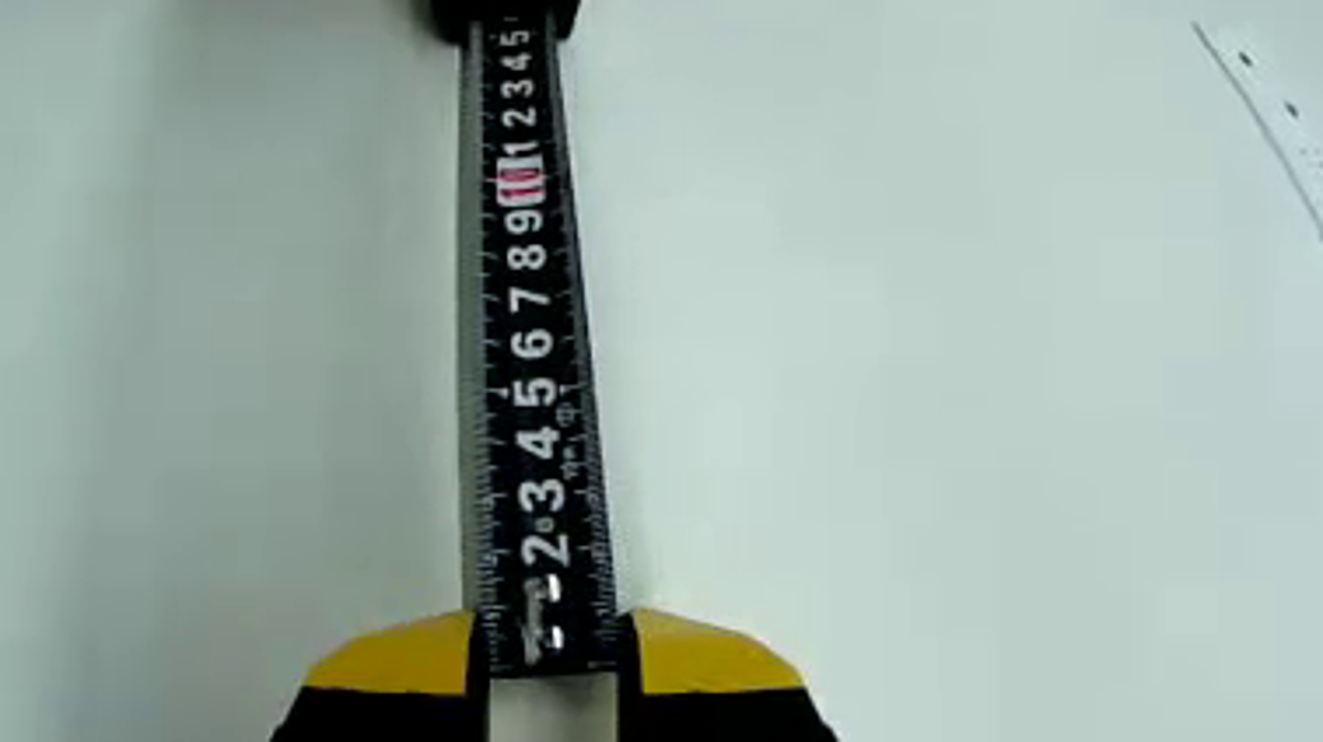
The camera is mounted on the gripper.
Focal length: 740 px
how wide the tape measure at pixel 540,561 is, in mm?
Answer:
22
